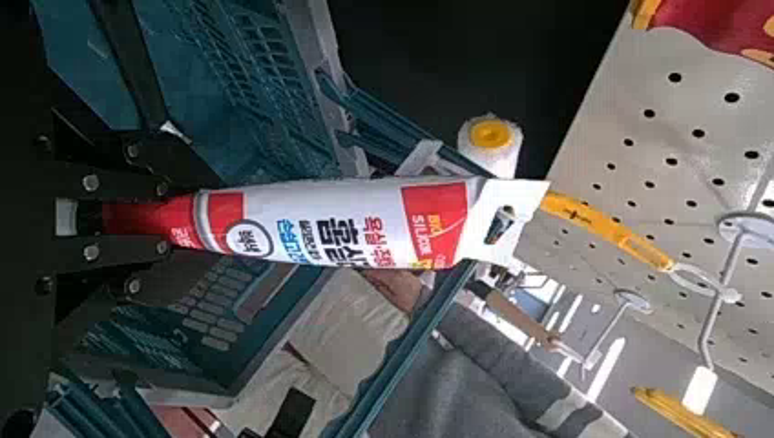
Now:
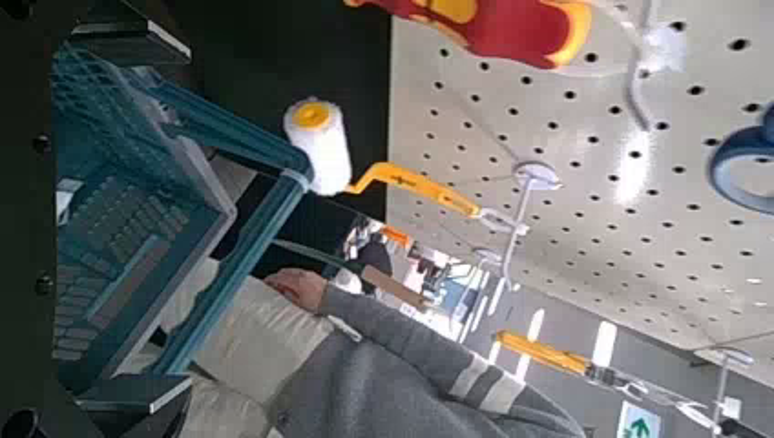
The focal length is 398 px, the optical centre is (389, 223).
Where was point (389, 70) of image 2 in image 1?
[582, 89]
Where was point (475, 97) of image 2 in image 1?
[699, 133]
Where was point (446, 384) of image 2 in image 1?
[533, 410]
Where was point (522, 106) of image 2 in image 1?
[767, 151]
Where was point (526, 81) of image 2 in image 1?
out of view
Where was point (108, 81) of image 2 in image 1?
[297, 85]
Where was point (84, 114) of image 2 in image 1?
[253, 110]
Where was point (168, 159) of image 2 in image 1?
[328, 163]
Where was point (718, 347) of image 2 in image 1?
out of view
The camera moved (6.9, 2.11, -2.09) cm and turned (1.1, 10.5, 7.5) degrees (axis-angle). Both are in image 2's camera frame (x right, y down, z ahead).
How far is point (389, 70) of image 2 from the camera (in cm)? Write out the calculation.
In image 1: (582, 89)
Lens distortion: small
Without the rotation = (582, 89) rotated by (-1.1, -10.5, -7.5) degrees = (481, 88)
Parallax in x = 481 - 389 = 92 px
Pixels from centre = 481 - 389 = 92 px
Depth = (focal length * move right - pixels from centre * move ahead) / parallax = (398 * 6.9 - 92 * (-2.09)) / 92 = (2746.2 - (-192.28)) / 92 = 2938.48 / 92 = 31.9 cm
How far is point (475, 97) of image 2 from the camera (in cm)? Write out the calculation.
In image 1: (699, 133)
Lens distortion: small
Without the rotation = (699, 133) rotated by (-1.1, -10.5, -7.5) degrees = (583, 120)
Parallax in x = 583 - 475 = 108 px
Pixels from centre = 583 - 389 = 194 px
Depth = (focal length * move right - pixels from centre * move ahead) / parallax = (398 * 6.9 - 194 * (-2.09)) / 108 = (2746.2 - (-405.46)) / 108 = 3151.66 / 108 = 29.2 cm
